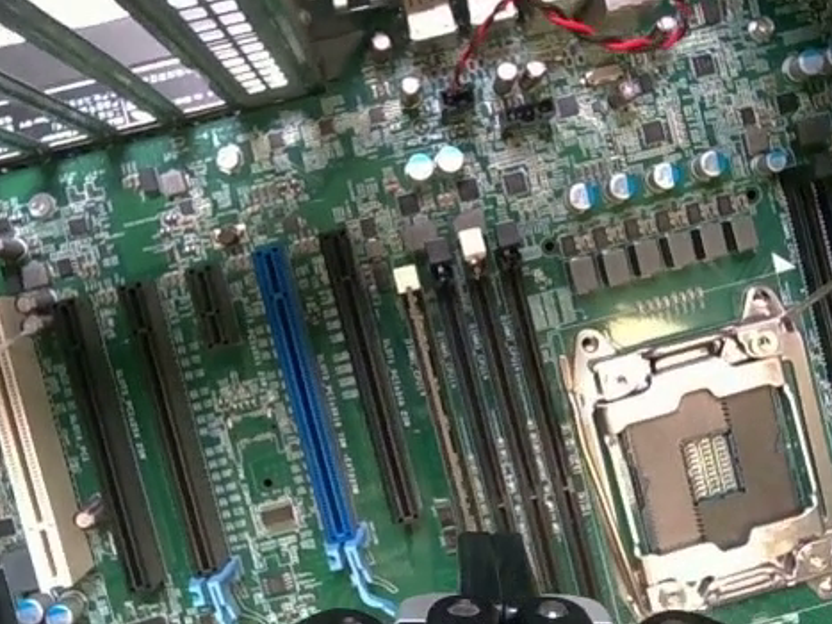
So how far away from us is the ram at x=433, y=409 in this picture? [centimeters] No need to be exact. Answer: About 22 cm from the camera.
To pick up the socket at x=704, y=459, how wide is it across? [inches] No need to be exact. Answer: I'd estimate 3 in.
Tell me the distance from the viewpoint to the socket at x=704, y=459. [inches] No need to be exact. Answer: That's 9 in.
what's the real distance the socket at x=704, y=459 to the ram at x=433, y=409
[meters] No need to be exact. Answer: Approximately 0.09 m.
